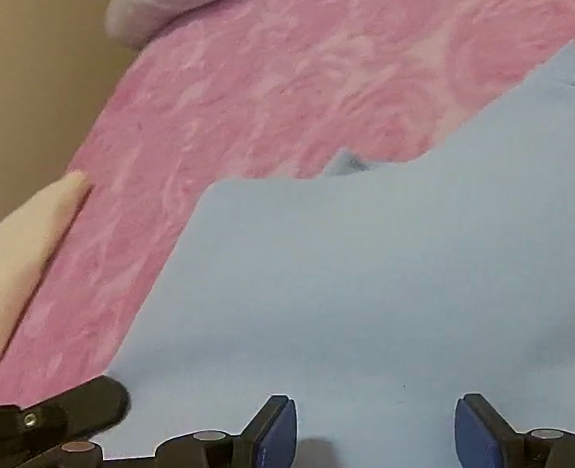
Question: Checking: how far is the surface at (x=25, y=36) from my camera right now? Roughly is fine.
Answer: 162 centimeters

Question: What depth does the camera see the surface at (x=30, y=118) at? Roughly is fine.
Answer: 163 centimeters

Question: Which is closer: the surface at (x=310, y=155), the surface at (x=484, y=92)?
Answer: the surface at (x=484, y=92)

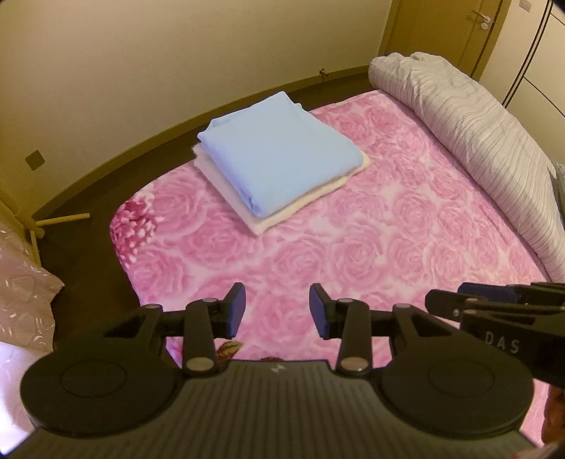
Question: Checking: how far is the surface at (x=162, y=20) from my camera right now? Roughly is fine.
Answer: 74 centimeters

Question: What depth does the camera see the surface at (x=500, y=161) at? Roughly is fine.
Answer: 51 centimeters

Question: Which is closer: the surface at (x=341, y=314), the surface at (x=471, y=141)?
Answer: the surface at (x=341, y=314)

